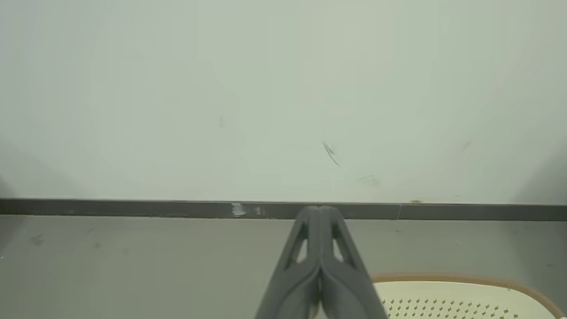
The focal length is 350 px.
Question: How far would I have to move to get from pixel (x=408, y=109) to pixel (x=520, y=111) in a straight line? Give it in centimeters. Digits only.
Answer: 19.9

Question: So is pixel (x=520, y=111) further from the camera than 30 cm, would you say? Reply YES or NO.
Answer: YES

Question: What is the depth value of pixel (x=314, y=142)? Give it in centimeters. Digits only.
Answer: 64.9

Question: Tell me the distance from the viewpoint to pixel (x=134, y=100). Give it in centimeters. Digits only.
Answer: 63.8

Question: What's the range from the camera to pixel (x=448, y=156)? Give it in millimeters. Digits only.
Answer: 635

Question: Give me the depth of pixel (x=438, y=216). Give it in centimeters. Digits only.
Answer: 71.8

